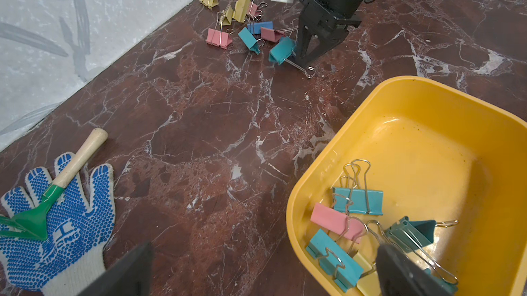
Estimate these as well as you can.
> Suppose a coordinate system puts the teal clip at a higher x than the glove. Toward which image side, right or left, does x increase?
right
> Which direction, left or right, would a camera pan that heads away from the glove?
right
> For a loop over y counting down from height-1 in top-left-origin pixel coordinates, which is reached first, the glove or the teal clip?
the glove
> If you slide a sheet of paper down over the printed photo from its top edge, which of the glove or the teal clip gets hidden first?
the teal clip
